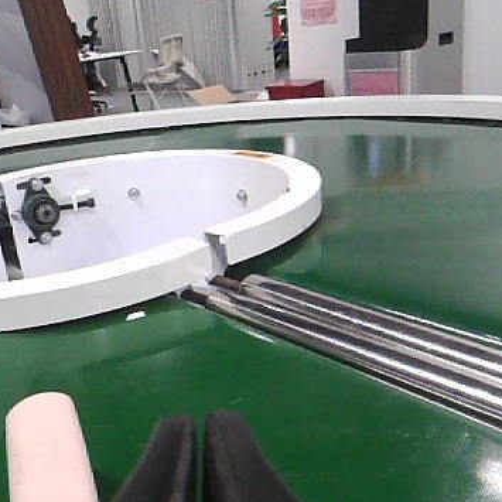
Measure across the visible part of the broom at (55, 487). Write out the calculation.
Physical size ~ 4.2 cm
Edge pixels: (8, 492), (96, 484)
Apparent size = sqrt((96 - 8)**2 + (492 - 484)**2) = 88 px
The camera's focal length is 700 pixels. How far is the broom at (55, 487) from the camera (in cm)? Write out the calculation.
Distance = focal length * physical size / apparent size = 700 * 4.2 / 88 = 33.4 cm
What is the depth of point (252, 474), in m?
0.095
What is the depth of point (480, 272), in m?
0.642
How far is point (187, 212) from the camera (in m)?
1.125
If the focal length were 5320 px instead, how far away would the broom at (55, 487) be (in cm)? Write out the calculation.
Distance = focal length * physical size / apparent size = 5320 * 4.2 / 88 = 253.9 cm
